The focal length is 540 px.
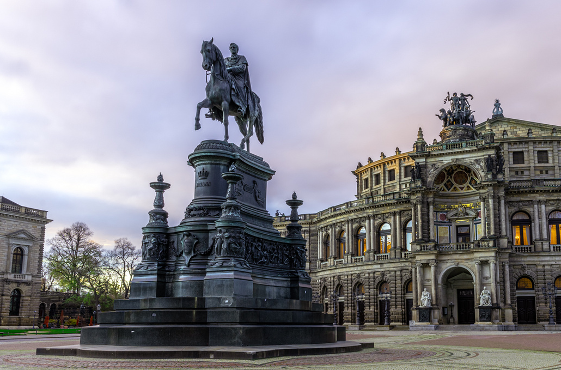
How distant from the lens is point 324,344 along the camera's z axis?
52.1ft

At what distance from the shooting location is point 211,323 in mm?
14313

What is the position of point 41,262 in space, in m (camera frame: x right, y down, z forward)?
(-26.88, 8.95, 64.19)

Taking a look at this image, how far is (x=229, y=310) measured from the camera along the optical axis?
14242 millimetres

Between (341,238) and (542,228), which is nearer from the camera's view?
(542,228)

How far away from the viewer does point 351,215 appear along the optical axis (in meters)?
59.2

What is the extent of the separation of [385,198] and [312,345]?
4257 centimetres

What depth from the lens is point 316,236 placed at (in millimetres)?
64945

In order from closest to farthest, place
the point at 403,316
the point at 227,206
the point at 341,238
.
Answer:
the point at 227,206
the point at 403,316
the point at 341,238

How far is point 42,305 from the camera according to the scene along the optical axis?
227ft

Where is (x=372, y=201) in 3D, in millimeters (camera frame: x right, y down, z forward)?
(9902, 1826, 56954)

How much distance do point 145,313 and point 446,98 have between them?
54.0 m

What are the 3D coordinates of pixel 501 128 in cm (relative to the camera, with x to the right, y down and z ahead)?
(2579, -659, 6054)

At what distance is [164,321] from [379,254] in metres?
43.3

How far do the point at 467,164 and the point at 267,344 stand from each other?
39.5m

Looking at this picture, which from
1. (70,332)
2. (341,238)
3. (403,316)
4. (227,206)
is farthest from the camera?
(341,238)

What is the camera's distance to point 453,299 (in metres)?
49.3

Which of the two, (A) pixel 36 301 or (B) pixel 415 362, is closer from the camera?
(B) pixel 415 362

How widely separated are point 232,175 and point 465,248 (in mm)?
35783

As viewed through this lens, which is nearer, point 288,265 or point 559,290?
point 288,265

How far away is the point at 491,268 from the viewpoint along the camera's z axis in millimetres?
44519

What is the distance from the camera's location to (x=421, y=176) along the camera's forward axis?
165 feet

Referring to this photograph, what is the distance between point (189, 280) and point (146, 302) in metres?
1.30
